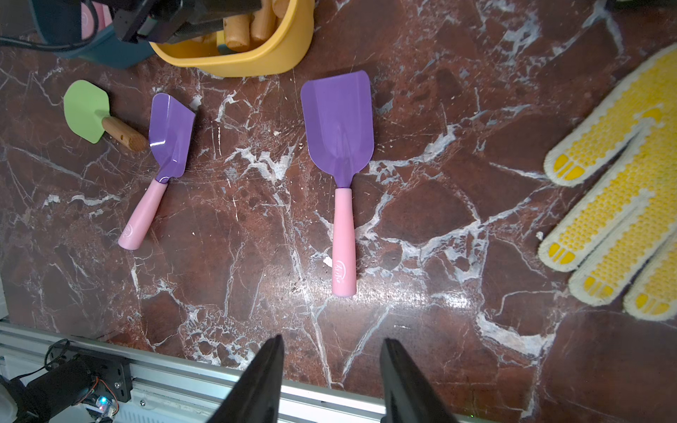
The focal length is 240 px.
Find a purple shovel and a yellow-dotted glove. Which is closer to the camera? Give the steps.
Purple shovel: pixel (172, 118), depth ≈ 29.5 cm
Yellow-dotted glove: pixel (584, 244), depth ≈ 19.7 cm
Depths: 19.7 < 29.5
Answer: yellow-dotted glove
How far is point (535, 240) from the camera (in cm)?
21.2
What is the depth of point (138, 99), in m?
0.33
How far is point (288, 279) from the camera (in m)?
0.29
